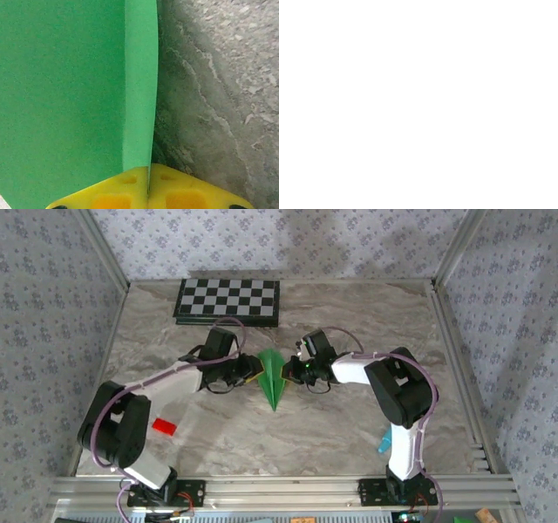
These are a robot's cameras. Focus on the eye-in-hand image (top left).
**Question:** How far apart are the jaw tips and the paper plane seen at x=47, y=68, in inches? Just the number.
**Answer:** 2.1

